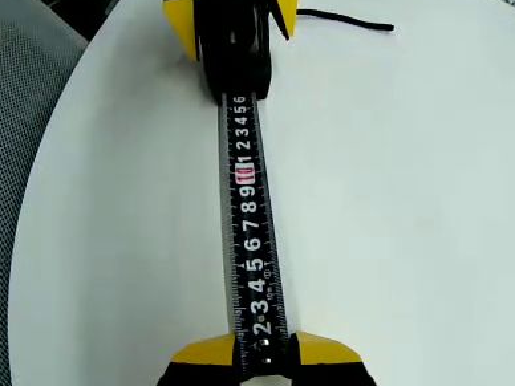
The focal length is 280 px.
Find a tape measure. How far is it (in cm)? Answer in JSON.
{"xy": [262, 334], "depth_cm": 11.4}
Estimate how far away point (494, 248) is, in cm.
14.1
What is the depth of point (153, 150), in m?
0.175
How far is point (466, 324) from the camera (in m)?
0.123
